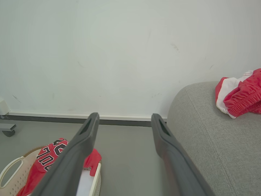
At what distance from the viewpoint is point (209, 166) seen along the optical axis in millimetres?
231

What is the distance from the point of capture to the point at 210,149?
250 mm

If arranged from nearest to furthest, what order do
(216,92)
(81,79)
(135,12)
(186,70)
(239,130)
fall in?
(239,130) < (216,92) < (135,12) < (186,70) < (81,79)

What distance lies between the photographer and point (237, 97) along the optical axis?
0.849ft

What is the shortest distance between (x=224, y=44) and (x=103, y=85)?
1.772ft

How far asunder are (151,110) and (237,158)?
506mm

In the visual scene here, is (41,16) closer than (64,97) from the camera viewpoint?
Yes

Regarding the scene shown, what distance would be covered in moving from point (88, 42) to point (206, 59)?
0.497 meters

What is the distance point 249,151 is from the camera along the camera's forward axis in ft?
0.695

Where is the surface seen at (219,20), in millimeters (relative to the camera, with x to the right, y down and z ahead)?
(318, -278, 485)

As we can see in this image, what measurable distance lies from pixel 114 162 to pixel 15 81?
70.6 centimetres

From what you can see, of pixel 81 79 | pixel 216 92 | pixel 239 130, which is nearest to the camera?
pixel 239 130

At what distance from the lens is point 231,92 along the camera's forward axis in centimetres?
30.2

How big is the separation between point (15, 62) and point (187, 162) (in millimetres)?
883

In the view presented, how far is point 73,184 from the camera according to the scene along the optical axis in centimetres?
6.0

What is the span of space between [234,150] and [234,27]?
1.576 feet

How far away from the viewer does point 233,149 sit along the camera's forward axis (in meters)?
0.225

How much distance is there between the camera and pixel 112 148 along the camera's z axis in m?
0.644

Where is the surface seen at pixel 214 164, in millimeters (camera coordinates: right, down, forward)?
(150, 118, 227)

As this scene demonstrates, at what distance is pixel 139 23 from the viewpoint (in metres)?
0.522

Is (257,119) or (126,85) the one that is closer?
(257,119)

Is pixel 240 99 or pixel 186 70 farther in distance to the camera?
pixel 186 70

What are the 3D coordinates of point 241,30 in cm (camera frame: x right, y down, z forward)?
(40.5, -24.8, 49.0)
